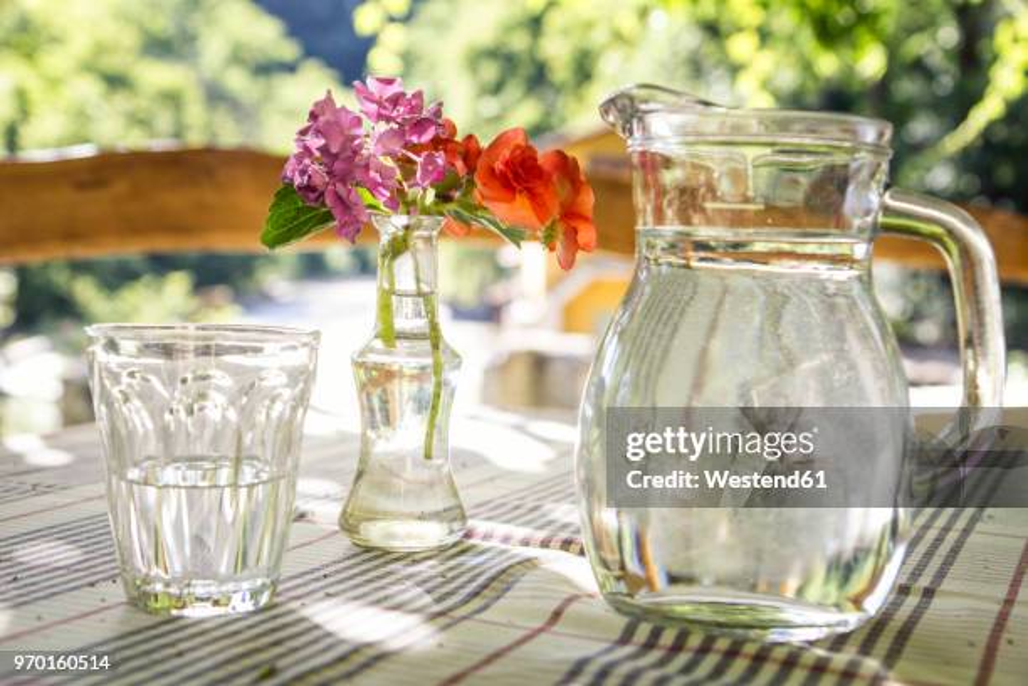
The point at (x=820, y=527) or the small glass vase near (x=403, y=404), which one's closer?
the point at (x=820, y=527)

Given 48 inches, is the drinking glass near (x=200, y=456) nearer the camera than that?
yes

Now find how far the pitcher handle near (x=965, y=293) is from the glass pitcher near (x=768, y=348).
4.0 inches

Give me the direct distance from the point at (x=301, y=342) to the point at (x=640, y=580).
5.5 inches

